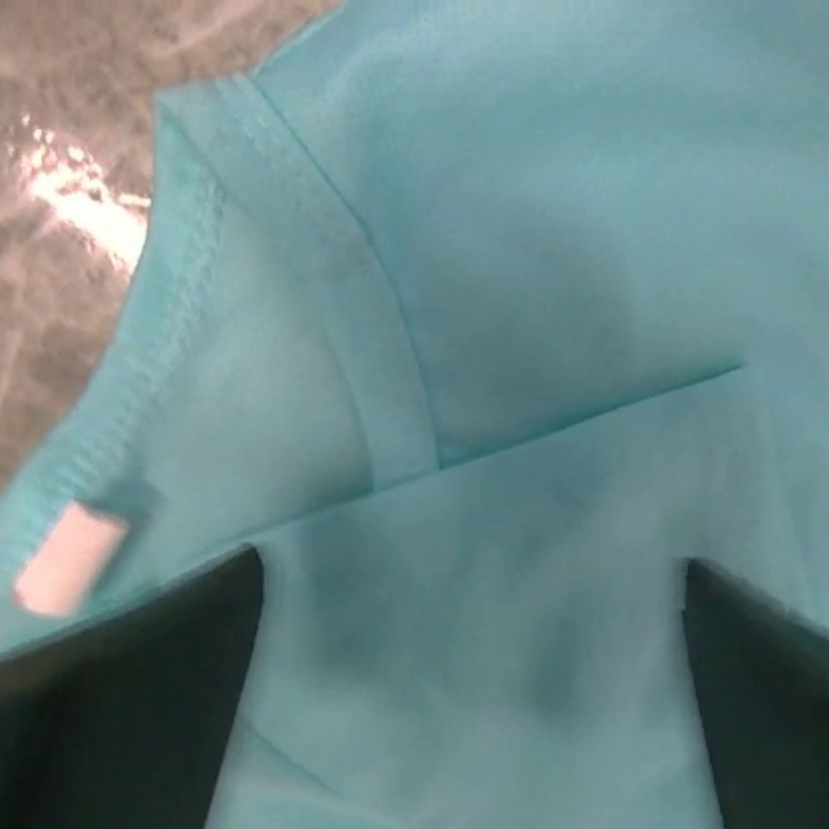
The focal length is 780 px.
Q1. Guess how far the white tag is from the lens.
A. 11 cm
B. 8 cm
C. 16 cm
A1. C. 16 cm

